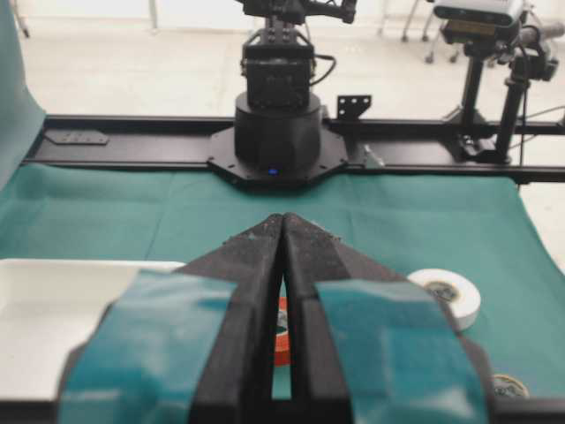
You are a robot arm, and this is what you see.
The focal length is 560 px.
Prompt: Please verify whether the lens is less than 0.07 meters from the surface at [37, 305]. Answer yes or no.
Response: No.

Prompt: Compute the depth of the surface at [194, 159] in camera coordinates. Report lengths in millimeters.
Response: 865 millimeters.

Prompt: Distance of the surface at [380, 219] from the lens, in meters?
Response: 0.740 meters.

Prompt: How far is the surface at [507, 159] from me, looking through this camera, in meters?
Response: 0.895 meters.

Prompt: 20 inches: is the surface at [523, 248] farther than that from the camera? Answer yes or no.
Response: Yes.

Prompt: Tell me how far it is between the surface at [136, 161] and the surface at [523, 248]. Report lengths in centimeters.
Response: 55.5 centimeters.

